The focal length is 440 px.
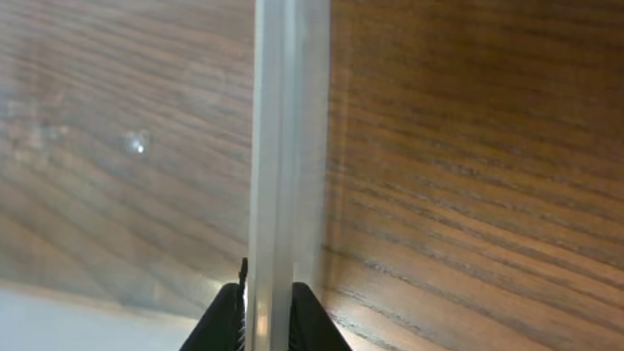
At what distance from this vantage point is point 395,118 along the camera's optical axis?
0.560 ft

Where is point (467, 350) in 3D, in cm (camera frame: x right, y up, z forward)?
(5.6, -6.4, 17.0)

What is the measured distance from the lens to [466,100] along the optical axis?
16.5 centimetres

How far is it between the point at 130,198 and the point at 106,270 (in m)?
0.038

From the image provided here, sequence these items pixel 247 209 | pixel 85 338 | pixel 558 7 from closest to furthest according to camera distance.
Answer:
pixel 558 7 → pixel 247 209 → pixel 85 338

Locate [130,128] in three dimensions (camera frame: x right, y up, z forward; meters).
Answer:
(-0.085, 0.022, 0.196)

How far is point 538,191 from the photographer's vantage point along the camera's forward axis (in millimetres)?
162

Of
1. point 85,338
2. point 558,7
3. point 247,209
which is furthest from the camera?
point 85,338

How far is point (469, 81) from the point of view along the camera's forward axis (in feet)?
0.539

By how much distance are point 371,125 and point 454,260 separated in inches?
2.30

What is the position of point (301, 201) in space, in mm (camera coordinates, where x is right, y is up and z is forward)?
(-5, -10, 180)

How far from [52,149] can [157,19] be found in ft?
0.282

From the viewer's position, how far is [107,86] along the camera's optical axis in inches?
7.79

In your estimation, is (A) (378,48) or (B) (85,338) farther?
(B) (85,338)

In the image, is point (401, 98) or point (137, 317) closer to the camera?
point (401, 98)

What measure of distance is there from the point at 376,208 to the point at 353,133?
3.0cm

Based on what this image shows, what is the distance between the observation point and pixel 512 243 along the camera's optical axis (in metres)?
0.164

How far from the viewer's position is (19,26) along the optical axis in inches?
8.18

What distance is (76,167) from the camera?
0.205 meters

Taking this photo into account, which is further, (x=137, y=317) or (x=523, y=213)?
(x=137, y=317)

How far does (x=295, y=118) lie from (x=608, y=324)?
12.8 cm

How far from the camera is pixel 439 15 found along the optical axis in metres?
0.165

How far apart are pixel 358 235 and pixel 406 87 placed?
0.060m
